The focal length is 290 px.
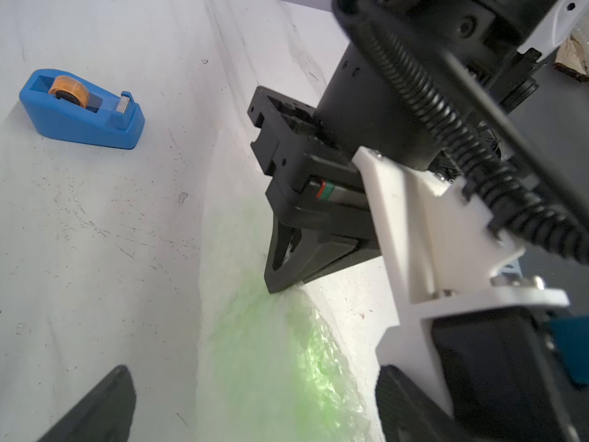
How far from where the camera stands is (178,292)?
0.281 metres

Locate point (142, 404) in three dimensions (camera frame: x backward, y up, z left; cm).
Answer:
(-23.6, -14.6, 13.0)

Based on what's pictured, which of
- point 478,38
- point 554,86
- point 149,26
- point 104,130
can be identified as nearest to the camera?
point 478,38

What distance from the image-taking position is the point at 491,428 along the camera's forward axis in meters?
0.086

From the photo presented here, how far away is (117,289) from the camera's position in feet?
0.875

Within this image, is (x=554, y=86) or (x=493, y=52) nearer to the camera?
(x=493, y=52)

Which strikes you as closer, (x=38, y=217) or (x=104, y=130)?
(x=38, y=217)

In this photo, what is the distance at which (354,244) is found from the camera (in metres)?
0.165

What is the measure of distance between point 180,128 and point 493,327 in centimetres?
37.1

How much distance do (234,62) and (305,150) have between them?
0.394 meters

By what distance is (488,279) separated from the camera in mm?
93

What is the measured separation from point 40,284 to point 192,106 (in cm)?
26.3

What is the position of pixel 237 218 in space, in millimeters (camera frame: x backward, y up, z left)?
(-330, 3, 68)

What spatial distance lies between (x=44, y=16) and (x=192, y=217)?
38.3cm

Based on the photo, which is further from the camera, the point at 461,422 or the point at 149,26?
the point at 149,26

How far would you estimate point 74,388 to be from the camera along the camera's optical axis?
0.746 ft

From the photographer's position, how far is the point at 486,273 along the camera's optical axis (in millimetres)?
94

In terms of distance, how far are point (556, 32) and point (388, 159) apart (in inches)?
12.71

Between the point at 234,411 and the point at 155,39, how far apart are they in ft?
1.564

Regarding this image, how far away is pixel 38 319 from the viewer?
239 millimetres

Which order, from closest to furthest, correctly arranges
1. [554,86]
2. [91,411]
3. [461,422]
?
[91,411]
[461,422]
[554,86]

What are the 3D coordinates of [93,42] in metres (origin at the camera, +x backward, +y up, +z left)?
(-0.389, 0.242, 0.293)

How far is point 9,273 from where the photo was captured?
0.247 metres
